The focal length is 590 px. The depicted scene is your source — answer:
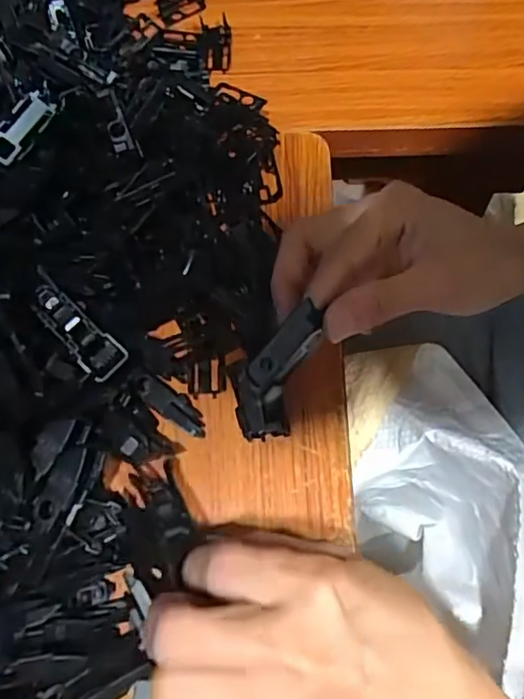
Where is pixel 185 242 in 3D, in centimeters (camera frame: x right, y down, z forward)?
(-4.2, -6.2, 33.1)

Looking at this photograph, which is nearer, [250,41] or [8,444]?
[8,444]

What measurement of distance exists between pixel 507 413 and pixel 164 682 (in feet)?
0.891

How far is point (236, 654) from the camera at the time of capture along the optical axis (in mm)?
212

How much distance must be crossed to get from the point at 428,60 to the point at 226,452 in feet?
1.014

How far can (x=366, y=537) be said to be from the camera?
0.518m

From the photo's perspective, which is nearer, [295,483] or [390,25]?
[295,483]

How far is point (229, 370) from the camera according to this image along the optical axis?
0.324 metres

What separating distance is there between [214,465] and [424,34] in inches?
13.48

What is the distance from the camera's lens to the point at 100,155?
319 mm

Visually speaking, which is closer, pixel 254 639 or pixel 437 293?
pixel 254 639

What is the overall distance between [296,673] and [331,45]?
0.385 metres

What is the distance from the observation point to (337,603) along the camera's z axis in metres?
0.219

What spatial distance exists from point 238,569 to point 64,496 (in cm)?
8.7

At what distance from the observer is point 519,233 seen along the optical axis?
265 mm

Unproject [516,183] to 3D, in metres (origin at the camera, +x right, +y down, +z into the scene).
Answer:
(0.218, -0.142, 0.470)

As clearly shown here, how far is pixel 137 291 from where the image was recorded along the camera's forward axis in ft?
1.061

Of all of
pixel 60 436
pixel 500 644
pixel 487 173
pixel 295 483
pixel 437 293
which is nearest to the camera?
pixel 437 293

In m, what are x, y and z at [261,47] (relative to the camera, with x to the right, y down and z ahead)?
(-0.001, -0.226, 0.412)

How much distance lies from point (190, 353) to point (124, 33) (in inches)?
8.98

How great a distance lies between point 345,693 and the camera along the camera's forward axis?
0.218m

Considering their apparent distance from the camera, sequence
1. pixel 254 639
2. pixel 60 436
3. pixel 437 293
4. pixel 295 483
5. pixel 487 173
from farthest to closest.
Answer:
pixel 487 173 → pixel 295 483 → pixel 60 436 → pixel 437 293 → pixel 254 639

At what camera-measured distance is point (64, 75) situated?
1.116 ft
